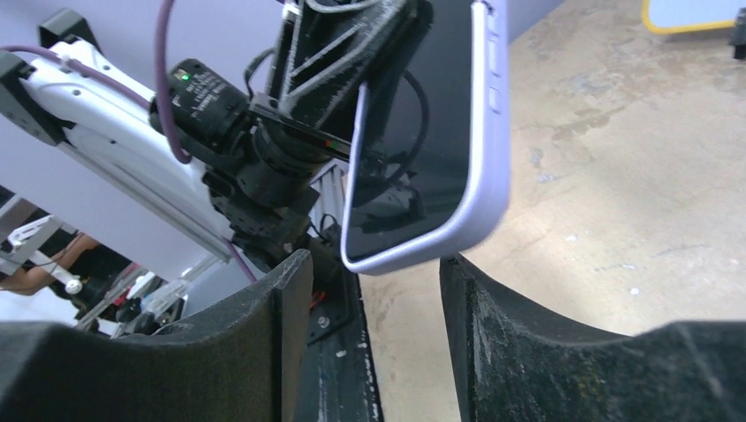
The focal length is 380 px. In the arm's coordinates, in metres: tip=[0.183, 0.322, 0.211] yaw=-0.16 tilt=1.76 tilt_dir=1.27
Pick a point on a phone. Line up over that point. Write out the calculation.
Phone: at (428, 176)
Where the gripper would land: (376, 256)
Error right in the image ≈ 0.041 m
Error up in the image ≈ -0.019 m, after correcting for the viewing angle (in raw pixels, the point is above the landing spot)
Image right, in the arm's axes = (cos(yaw), sin(yaw)) = (cos(-0.16), sin(-0.16)) = (0.987, -0.159)
Image up, in the arm's axes = (-sin(yaw), cos(yaw)) = (0.159, 0.987)
Move = error right · image right + error up · image up = 0.041 · (0.987, -0.159) + (-0.019) · (0.159, 0.987) = (0.037, -0.025) m
New position = tip + move = (0.183, 0.322) + (0.037, -0.025) = (0.220, 0.297) m
Length of the move = √(0.037² + (-0.025)²) = 0.045 m
Lined up before moving (within 0.02 m)? 0.045 ≥ 0.02, so no
